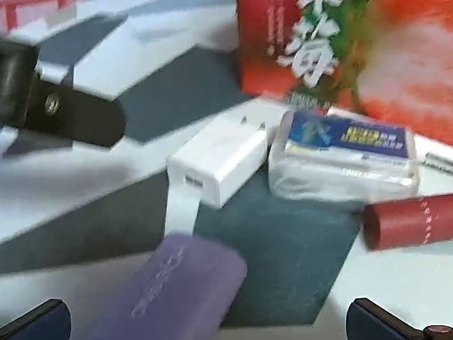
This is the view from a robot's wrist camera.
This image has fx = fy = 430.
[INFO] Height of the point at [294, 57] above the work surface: 3.9cm
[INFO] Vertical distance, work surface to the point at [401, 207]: 2.2cm
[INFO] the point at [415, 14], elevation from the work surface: 8.6cm
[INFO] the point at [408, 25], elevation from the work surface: 7.9cm
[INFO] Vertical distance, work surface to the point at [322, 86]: 2.4cm
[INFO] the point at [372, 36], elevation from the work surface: 6.7cm
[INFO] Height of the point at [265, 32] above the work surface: 5.3cm
